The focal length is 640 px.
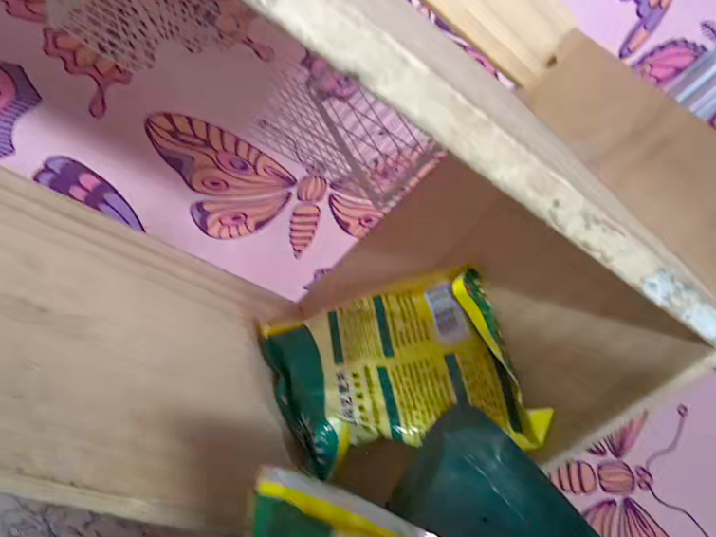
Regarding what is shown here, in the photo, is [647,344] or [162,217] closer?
[647,344]

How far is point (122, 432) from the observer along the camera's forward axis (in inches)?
11.59

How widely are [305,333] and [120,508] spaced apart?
7.52 inches

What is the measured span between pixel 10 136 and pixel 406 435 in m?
0.373

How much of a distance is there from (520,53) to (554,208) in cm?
24.7

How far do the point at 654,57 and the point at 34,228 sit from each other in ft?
2.267

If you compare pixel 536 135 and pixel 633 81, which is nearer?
pixel 536 135

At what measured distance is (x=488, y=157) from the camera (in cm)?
19.0

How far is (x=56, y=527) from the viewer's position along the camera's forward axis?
0.462 meters

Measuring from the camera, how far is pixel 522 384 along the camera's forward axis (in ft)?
1.311

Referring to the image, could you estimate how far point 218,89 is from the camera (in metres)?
0.549

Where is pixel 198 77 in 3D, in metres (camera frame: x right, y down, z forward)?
(-0.138, -0.155, 0.530)

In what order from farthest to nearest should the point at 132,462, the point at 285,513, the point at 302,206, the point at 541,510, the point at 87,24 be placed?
the point at 302,206 > the point at 87,24 > the point at 541,510 > the point at 132,462 > the point at 285,513

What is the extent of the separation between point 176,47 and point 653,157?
0.336 metres

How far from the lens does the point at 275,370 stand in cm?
43.5

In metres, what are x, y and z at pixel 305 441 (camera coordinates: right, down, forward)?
(-0.035, 0.099, 0.404)

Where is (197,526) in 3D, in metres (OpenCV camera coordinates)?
(-0.077, 0.115, 0.299)

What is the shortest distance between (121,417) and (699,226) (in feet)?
0.987

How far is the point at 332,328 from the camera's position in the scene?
1.429 feet

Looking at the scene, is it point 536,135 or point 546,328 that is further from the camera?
point 546,328

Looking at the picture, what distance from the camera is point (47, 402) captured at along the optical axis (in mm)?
268

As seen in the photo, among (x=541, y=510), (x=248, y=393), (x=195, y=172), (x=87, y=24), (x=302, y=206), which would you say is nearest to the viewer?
(x=541, y=510)

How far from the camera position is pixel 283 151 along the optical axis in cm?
63.4
